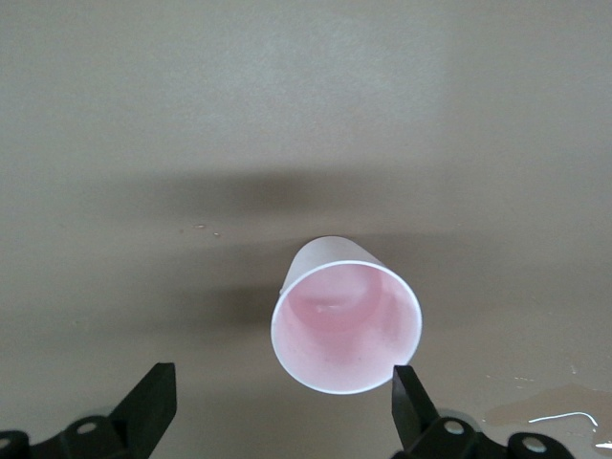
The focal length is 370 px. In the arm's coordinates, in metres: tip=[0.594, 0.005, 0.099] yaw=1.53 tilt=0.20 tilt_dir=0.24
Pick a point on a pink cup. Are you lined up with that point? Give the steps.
Pink cup: at (347, 292)
Spot straight below the gripper: (285, 337)
Offset right in the picture ≈ 0.043 m
Offset up in the picture ≈ -0.008 m, after correcting for the viewing angle (in raw pixels, the point is above the landing spot)
Picture right, in the arm's axes = (cos(yaw), sin(yaw)) = (cos(1.53), sin(1.53)) = (0.041, 0.999)
Picture up, in the arm's axes = (-sin(yaw), cos(yaw)) = (-0.999, 0.041)
Move = offset right × picture right + offset up × picture up = 0.043 × (0.041, 0.999) + (-0.008) × (-0.999, 0.041) = (0.010, 0.043) m
New position = tip + move = (0.594, 0.005) + (0.010, 0.043) = (0.604, 0.048) m
Length of the move = √(0.010² + 0.043²) = 0.044 m
Lined up (within 0.02 m)? 0.044 ≥ 0.02, so no
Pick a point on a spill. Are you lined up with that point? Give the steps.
Spill: at (568, 401)
Spot straight below the gripper: (285, 337)
Offset right in the picture ≈ 0.234 m
Offset up in the picture ≈ -0.122 m
Picture right, in the arm's axes = (cos(yaw), sin(yaw)) = (cos(1.53), sin(1.53)) = (0.041, 0.999)
Picture up, in the arm's axes = (-sin(yaw), cos(yaw)) = (-0.999, 0.041)
Move = offset right × picture right + offset up × picture up = 0.234 × (0.041, 0.999) + (-0.122) × (-0.999, 0.041) = (0.131, 0.229) m
New position = tip + move = (0.594, 0.005) + (0.131, 0.229) = (0.725, 0.234) m
Length of the move = √(0.131² + 0.229²) = 0.264 m
Lined up (within 0.02 m)? 0.264 ≥ 0.02, so no
